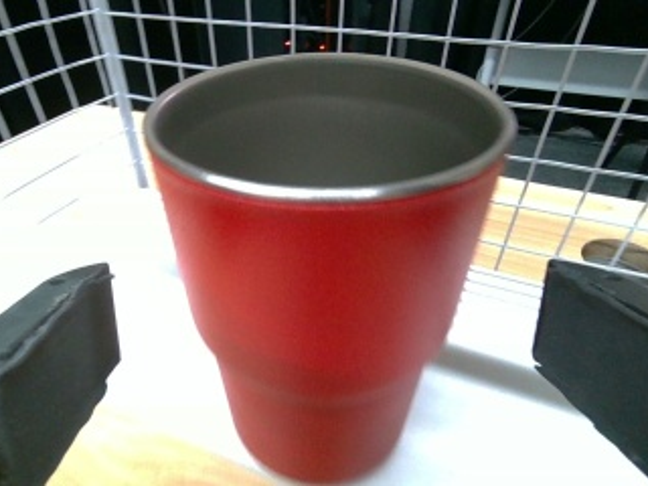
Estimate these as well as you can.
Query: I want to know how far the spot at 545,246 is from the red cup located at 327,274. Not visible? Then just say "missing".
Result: 263 millimetres
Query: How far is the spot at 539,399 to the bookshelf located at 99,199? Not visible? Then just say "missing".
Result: missing
